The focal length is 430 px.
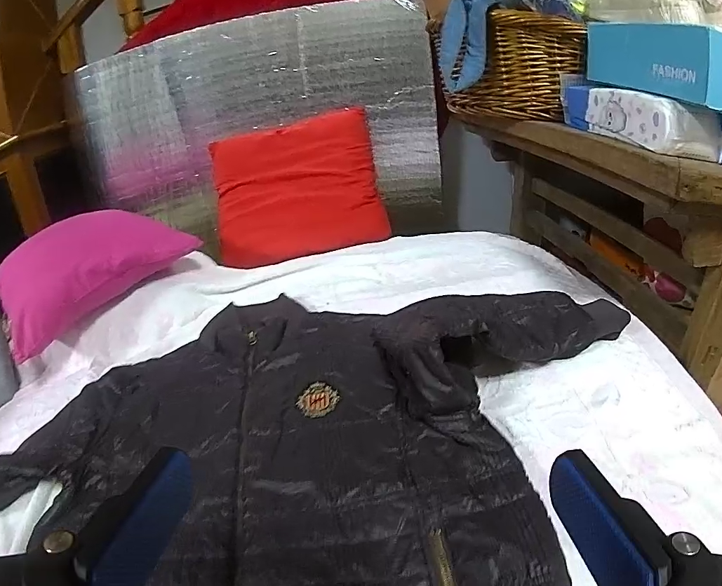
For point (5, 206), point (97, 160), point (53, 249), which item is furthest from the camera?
point (97, 160)

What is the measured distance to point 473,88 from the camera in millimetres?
761

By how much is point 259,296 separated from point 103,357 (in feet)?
1.064

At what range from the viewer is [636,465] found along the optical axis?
35.0cm

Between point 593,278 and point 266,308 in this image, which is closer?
point 266,308

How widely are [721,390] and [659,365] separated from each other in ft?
1.742

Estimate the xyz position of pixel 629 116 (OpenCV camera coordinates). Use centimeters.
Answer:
(37.6, -25.8, 49.1)

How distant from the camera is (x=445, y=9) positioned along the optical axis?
709 millimetres

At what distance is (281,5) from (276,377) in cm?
93.7

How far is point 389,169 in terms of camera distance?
115.3 cm

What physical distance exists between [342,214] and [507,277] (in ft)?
1.401

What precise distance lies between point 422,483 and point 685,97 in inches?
21.95

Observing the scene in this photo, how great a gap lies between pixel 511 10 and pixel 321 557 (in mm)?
839

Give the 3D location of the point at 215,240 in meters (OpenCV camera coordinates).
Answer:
(-0.423, -0.158, 1.207)

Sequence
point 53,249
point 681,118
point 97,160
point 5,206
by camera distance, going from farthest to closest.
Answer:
1. point 97,160
2. point 5,206
3. point 53,249
4. point 681,118

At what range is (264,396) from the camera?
494 millimetres

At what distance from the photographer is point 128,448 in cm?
44.1

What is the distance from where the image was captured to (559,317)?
502 mm

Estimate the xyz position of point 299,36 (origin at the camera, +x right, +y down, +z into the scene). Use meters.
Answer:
(-0.156, -0.658, 0.954)

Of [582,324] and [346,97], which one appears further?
[346,97]

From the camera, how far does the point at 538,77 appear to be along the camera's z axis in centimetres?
67.1

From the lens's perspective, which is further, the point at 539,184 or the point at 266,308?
the point at 539,184

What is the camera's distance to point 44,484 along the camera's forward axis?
0.381 meters
